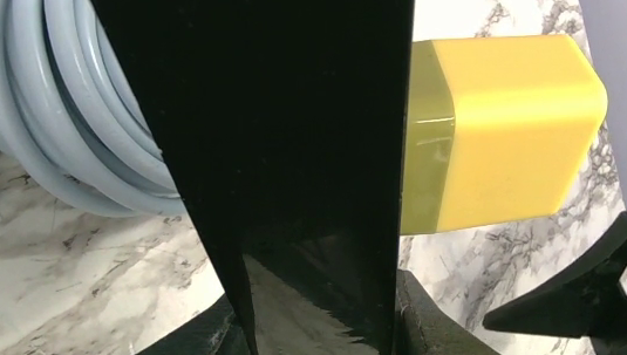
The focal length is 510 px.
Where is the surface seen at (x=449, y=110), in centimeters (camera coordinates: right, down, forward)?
(2.5, -1.2, 9.4)

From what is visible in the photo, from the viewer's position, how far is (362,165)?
0.225 ft

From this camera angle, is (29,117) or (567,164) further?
(29,117)

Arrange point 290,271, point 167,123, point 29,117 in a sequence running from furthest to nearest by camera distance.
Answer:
point 29,117
point 290,271
point 167,123

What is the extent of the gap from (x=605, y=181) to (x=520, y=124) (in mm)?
561

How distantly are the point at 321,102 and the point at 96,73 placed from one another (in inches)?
4.52

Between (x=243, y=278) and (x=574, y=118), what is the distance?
70 mm

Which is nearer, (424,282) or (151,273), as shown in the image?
(151,273)

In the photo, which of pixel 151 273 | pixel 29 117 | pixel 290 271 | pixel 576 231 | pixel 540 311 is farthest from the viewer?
pixel 576 231

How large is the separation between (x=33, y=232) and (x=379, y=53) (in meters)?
0.187

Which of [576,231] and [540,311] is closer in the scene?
[540,311]

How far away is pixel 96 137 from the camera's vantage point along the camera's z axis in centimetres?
16.2

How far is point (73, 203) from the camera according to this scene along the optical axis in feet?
0.592

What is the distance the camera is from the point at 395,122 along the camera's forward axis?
6.3 centimetres

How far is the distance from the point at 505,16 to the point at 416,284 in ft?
1.268

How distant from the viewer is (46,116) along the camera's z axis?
151mm

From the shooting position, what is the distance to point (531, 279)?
44.2 centimetres

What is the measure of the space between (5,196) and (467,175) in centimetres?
17.2

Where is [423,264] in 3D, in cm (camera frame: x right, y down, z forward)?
(7.7, 6.0, 34.5)

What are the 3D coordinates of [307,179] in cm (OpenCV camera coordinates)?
(-0.1, 0.0, 7.0)

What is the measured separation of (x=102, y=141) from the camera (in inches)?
6.32

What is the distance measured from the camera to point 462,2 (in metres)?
0.399

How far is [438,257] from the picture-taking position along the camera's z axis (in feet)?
1.168
